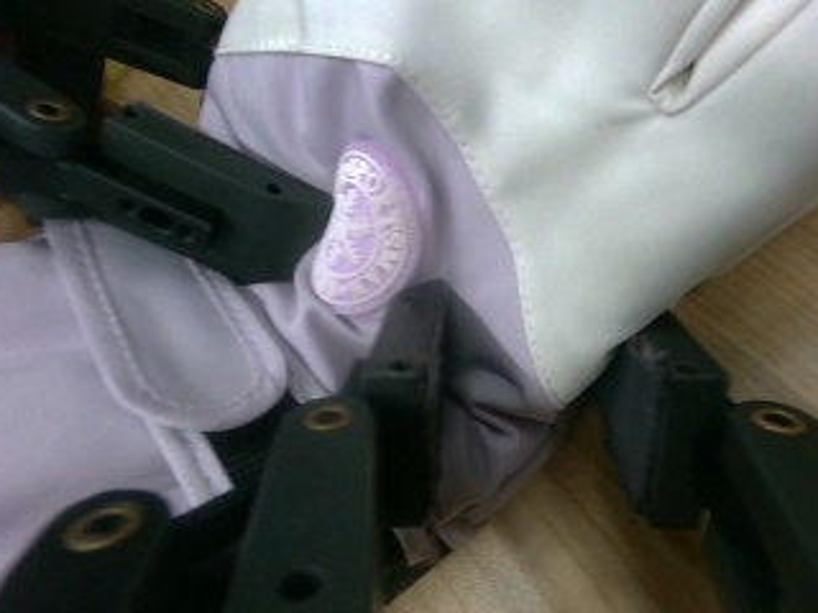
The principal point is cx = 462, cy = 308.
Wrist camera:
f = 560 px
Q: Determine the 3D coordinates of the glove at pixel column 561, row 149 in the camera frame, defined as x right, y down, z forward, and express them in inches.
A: (0.6, -0.9, 3.1)
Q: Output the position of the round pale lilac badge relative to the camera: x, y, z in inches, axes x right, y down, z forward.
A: (-0.6, -0.4, 3.5)
